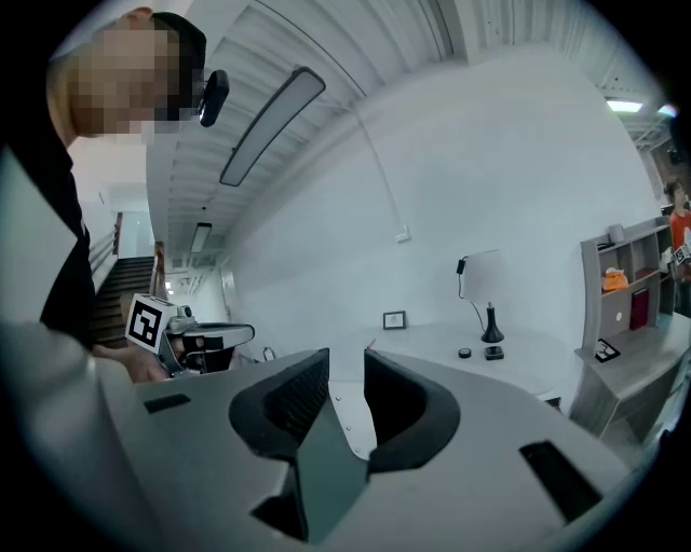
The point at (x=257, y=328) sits 2.32 meters from the camera.
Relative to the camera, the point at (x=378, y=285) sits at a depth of 1.09 meters.
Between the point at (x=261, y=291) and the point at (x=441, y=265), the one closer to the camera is the point at (x=441, y=265).
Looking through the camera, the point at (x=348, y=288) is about 1.24 meters away.
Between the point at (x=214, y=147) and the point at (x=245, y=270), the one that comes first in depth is the point at (x=214, y=147).
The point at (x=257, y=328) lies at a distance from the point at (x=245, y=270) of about 0.95 meters.
